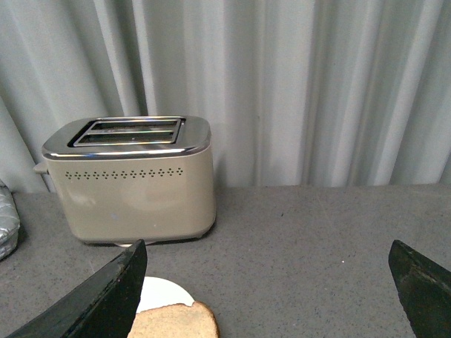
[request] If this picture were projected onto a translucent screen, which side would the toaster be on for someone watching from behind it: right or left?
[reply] right
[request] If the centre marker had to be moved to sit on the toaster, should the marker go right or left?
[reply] left
